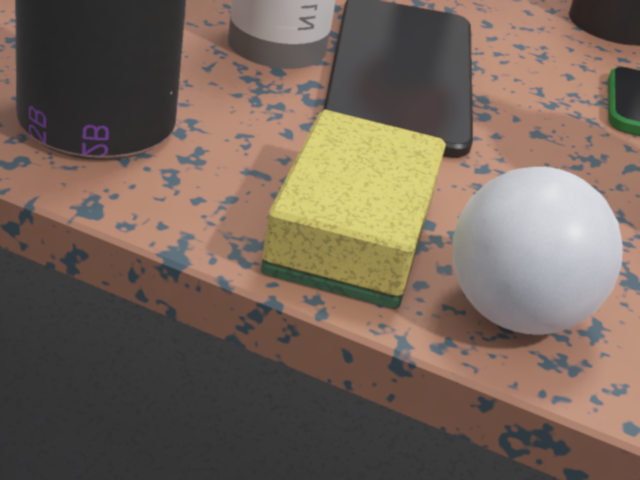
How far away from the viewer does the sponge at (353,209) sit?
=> About 45.9 centimetres
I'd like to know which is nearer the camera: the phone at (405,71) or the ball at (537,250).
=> The ball
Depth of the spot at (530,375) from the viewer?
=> About 44.2 centimetres
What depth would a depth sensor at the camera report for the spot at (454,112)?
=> About 58.6 centimetres
